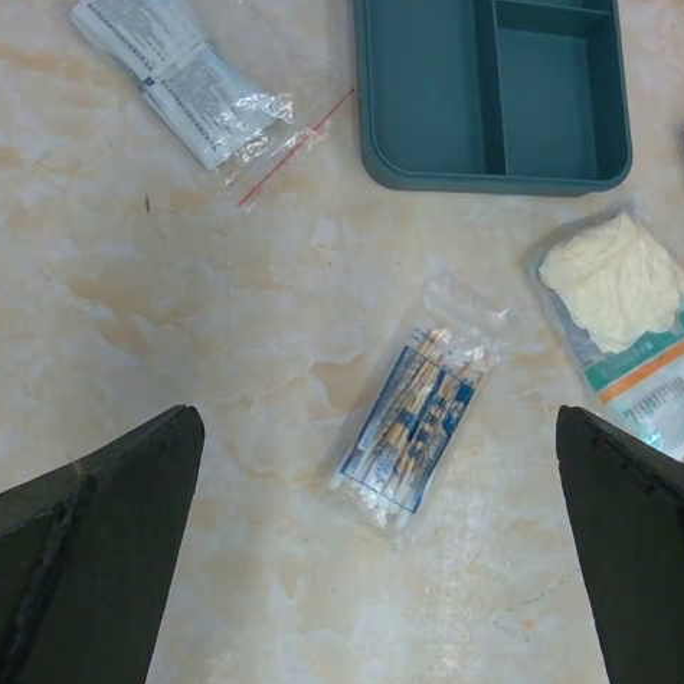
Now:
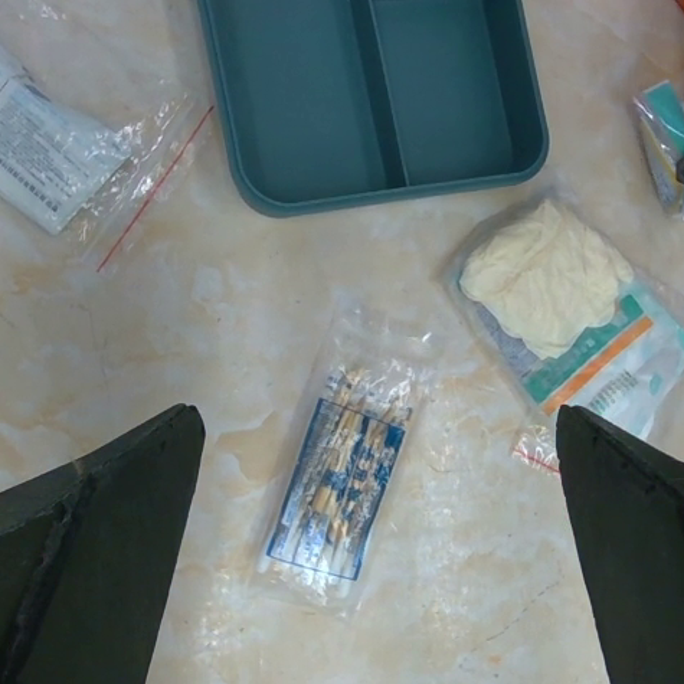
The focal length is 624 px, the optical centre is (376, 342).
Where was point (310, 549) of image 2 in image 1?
[379, 474]
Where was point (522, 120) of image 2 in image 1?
[609, 142]
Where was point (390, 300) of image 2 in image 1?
[476, 276]
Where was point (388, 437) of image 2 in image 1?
[459, 392]
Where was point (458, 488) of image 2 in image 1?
[514, 454]
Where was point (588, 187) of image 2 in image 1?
[660, 212]
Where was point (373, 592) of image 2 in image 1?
[426, 533]
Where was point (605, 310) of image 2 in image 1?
[666, 318]
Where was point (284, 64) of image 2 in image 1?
[414, 67]
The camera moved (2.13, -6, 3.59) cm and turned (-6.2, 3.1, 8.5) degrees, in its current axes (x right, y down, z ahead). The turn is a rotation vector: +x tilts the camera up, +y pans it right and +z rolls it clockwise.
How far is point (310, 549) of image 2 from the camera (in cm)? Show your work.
In image 1: (379, 474)
Lens distortion: small
Without the rotation = (379, 474) rotated by (6.2, -3.1, -8.5) degrees = (360, 406)
Disparity in y = 406 − 549 = -143 px
Pixels from centre = 406 − 342 = 64 px
Depth = (focal length × move down − pixels from centre × move ahead) / disparity = (624 × (-6) − 64 × 3.59) / (-143) = (-3744 − 229.76) / (-143) = -3973.76 / (-143) = 27.8 cm
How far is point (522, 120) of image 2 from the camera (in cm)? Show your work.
In image 1: (609, 142)
Lens distortion: small
Without the rotation = (609, 142) rotated by (6.2, -3.1, -8.5) degrees = (543, 38)
Disparity in y = 38 − 120 = -82 px
Pixels from centre = 38 − 342 = -304 px
Depth = (focal length × move down − pixels from centre × move ahead) / disparity = (624 × (-6) − (-304) × 3.59) / (-82) = (-3744 − (-1091.36)) / (-82) = -2652.64 / (-82) = 32.3 cm
